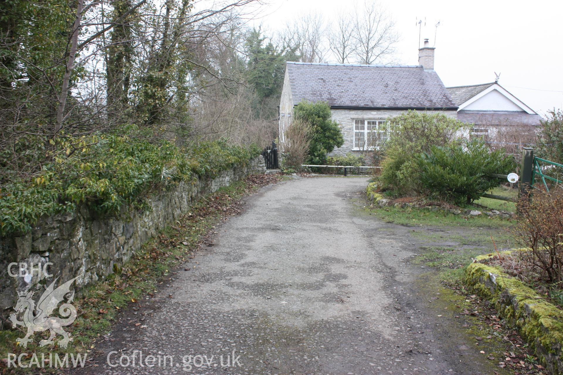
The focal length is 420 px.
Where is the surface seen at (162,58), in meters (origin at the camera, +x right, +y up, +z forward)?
(-3.01, 3.24, 10.54)

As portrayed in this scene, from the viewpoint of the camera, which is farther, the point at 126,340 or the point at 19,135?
the point at 19,135

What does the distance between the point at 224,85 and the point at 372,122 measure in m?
15.7

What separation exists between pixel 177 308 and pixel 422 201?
8.03 meters

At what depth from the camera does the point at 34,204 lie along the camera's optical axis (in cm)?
386

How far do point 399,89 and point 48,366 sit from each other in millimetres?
25719

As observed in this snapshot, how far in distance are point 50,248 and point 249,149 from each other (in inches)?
536

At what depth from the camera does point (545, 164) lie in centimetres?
1154

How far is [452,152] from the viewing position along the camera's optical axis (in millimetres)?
11266

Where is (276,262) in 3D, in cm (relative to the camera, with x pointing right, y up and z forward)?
(-8, -122, 682)

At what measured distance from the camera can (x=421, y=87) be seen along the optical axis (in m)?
26.3

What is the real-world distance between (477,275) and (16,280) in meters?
5.17

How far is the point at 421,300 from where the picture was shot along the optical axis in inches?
208

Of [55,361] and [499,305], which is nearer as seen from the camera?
[55,361]

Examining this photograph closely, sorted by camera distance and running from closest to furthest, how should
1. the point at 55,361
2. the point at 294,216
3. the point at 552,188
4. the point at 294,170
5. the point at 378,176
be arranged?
the point at 55,361, the point at 552,188, the point at 294,216, the point at 378,176, the point at 294,170

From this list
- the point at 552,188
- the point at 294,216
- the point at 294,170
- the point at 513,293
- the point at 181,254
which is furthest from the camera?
the point at 294,170

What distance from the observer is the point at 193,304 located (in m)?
5.08

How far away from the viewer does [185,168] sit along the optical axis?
28.5 ft

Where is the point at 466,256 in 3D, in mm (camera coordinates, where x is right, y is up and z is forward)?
(3111, -1164, 7055)

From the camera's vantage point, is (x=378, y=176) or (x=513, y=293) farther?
(x=378, y=176)

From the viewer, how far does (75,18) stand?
21.8 ft

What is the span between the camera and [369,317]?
479 centimetres

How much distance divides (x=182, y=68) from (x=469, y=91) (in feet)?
76.9
